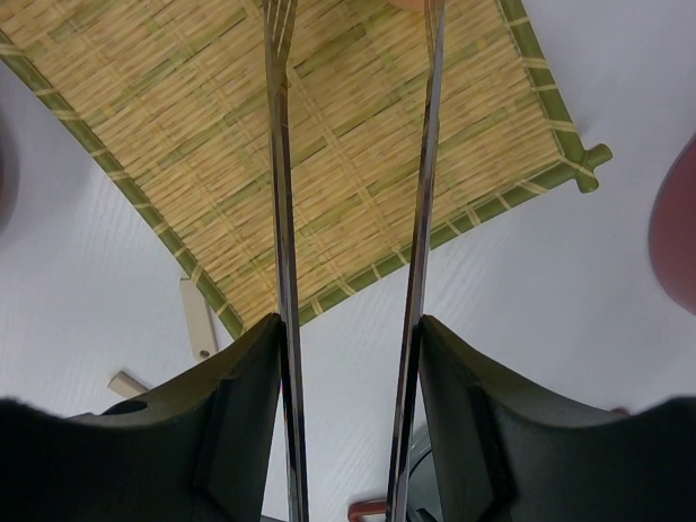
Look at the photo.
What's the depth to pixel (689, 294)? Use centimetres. The camera is 23.6 centimetres from pixel (689, 294).
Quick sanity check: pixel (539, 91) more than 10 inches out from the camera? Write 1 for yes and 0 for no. 0
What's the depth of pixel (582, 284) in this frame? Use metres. I'd estimate 0.265 metres.
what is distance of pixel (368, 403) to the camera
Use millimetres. Around 296 millimetres.
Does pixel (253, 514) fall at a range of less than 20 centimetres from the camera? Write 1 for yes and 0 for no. 1
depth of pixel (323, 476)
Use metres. Somewhere near 0.322 metres.
